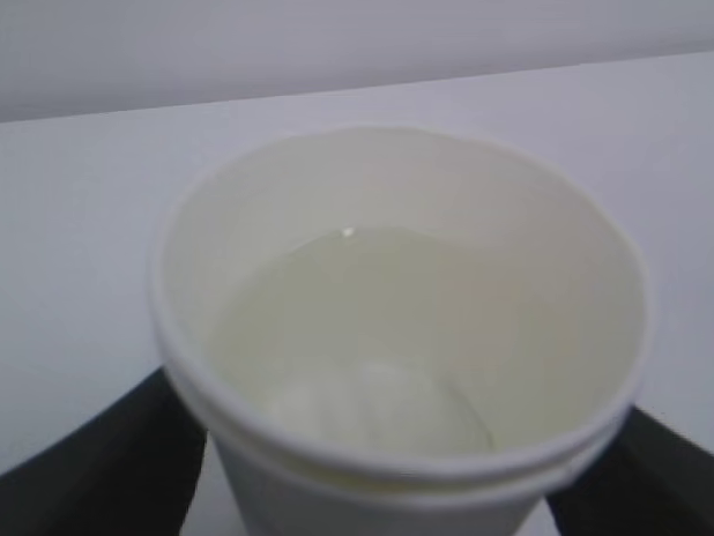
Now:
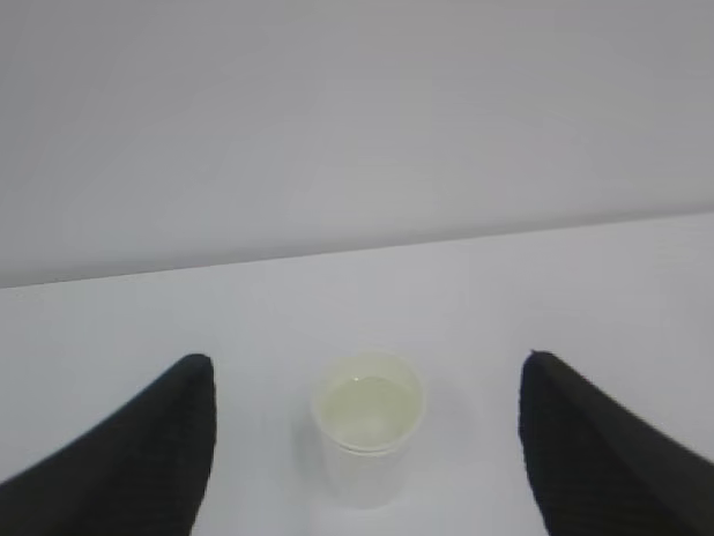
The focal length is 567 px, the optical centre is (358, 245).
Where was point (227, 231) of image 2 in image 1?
[25, 61]
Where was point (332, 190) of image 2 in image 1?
out of view
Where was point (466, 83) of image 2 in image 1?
out of view
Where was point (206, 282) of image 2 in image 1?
out of view
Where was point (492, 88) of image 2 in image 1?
out of view
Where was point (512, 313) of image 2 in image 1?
[587, 167]
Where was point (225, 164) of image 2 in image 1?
out of view
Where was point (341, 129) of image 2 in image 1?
out of view
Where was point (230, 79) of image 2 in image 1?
out of view
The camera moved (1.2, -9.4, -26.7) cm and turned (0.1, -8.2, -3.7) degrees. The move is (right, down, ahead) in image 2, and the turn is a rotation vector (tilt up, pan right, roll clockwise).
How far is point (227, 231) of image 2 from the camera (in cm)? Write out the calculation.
Match in image 1: (25, 61)
Lens distortion: small
Without the rotation = (25, 61) rotated by (-0.1, 8.2, 3.7) degrees = (138, 57)
Parallax in y = 57 - 231 = -174 px
Pixels from centre = 57 - 245 = -188 px
Depth = (focal length * move down - pixels from centre * move ahead) / parallax = (567 * (-9.4) - (-188) * (-26.7)) / (-174) = (-5329.8 - 5019.6) / (-174) = -10349.4 / (-174) = 59.5 cm
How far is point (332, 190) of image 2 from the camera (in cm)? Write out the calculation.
Match in image 1: out of view, so can't triangulate
Depth: about 58.3 cm
